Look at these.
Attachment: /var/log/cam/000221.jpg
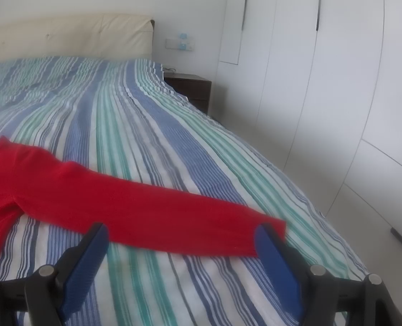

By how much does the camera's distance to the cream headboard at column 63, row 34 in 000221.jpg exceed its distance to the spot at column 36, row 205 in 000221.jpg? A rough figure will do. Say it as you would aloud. one hundred centimetres
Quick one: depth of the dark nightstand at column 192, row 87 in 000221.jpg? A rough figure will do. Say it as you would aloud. one hundred sixty-five centimetres
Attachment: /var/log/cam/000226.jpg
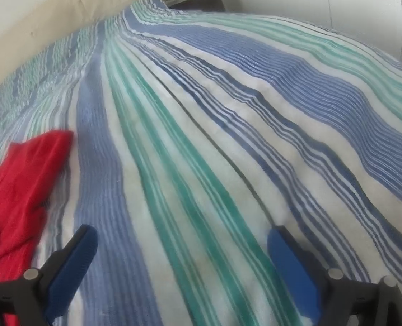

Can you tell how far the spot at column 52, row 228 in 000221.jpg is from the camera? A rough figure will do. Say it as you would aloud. twenty centimetres
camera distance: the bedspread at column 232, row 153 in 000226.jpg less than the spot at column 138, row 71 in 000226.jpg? yep
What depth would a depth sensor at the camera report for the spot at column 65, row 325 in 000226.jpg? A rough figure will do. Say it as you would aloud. nine centimetres
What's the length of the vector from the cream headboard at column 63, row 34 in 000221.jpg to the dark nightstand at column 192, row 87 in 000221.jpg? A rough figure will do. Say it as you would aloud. one hundred twelve centimetres
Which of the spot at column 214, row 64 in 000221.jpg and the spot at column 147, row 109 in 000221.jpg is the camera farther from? the spot at column 214, row 64 in 000221.jpg
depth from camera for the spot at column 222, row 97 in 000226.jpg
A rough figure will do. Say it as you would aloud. nineteen centimetres
